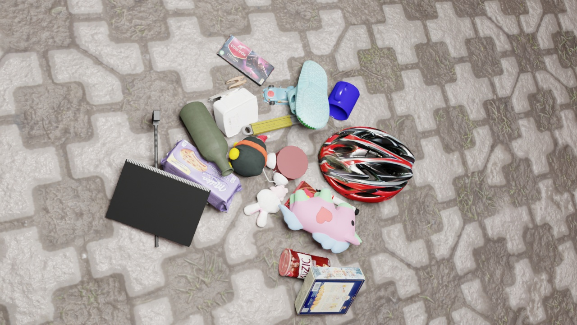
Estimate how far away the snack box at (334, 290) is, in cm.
107.4
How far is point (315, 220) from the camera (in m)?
1.03
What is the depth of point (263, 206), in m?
1.08
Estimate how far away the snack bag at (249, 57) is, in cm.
116.6
